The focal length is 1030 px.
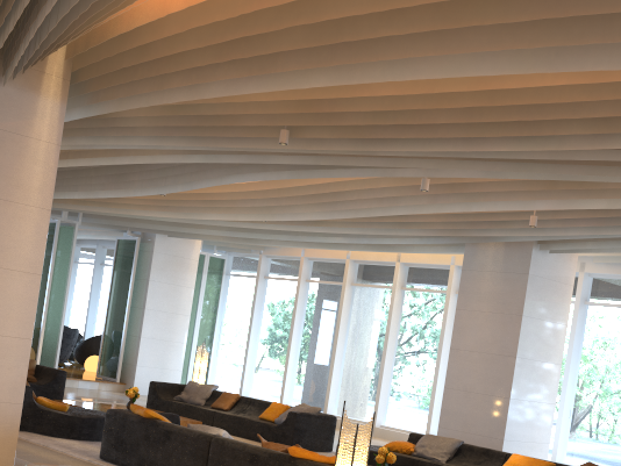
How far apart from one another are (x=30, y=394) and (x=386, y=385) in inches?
367

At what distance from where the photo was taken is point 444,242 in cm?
1639

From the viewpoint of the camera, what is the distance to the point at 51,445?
11.6 metres

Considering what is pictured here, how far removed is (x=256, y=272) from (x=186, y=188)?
9309 millimetres

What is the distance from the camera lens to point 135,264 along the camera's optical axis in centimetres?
2236

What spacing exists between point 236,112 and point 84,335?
19047 mm

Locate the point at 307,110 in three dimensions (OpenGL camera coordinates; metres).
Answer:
(-0.03, 1.14, -9.90)

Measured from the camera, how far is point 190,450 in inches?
389

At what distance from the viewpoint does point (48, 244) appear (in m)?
21.3

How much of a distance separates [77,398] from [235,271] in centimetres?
645

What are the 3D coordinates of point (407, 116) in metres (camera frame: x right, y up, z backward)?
(0.86, 1.03, -9.41)

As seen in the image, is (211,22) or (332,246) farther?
(332,246)

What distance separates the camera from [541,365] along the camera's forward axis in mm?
15732

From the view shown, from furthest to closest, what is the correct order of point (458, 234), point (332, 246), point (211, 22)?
point (332, 246) > point (458, 234) > point (211, 22)

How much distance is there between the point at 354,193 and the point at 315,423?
355cm

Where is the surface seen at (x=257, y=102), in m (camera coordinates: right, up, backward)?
(-0.52, 1.26, -10.28)

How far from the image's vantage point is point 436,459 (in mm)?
13445

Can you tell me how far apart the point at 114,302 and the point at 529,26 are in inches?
685

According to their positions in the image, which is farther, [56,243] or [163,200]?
[56,243]

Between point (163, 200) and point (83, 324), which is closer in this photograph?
point (163, 200)

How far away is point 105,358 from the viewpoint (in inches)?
893

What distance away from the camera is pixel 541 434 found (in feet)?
51.9

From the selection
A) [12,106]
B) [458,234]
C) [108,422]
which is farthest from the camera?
[458,234]
